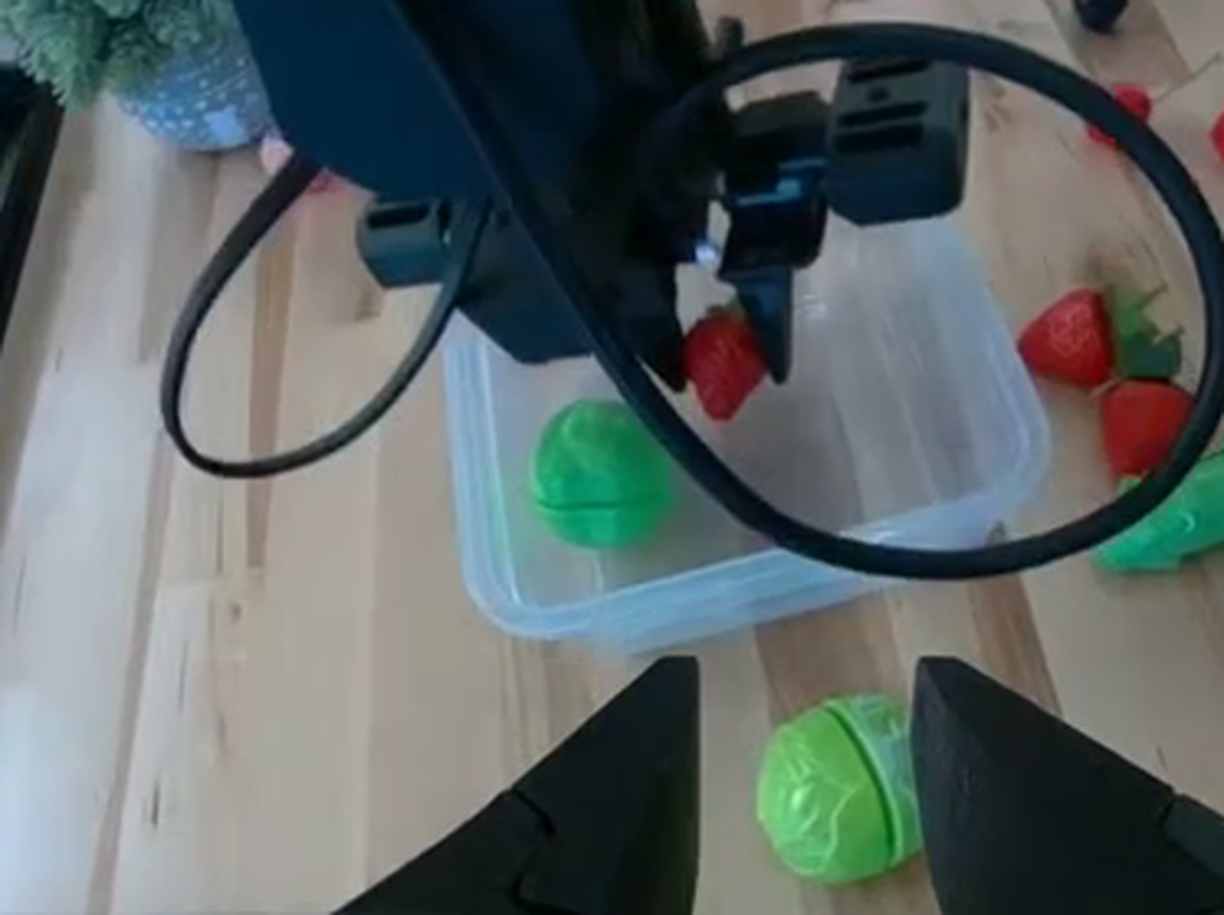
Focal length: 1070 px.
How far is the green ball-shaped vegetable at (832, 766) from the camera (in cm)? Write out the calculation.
Actual span ≈ 5.0 cm
Edge pixels: (825, 701), (845, 883)
Span in pixels = √((845 − 825)² + (883 − 701)²) = 183 px
Distance from the camera = focal length × actual span / span in pixels = 1070 × 5.0 / 183 = 29.2 cm
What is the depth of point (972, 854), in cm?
8.7
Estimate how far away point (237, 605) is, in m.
0.40
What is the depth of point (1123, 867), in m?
0.06
